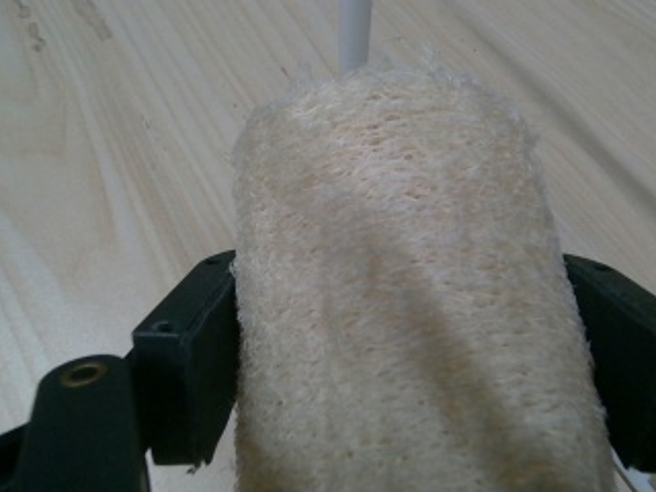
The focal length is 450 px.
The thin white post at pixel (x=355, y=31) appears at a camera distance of 11.0 cm.
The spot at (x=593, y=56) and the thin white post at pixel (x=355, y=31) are 14.6 cm apart.
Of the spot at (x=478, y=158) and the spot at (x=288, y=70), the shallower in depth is the spot at (x=478, y=158).
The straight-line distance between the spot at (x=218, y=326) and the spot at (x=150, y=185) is 10.9 cm.
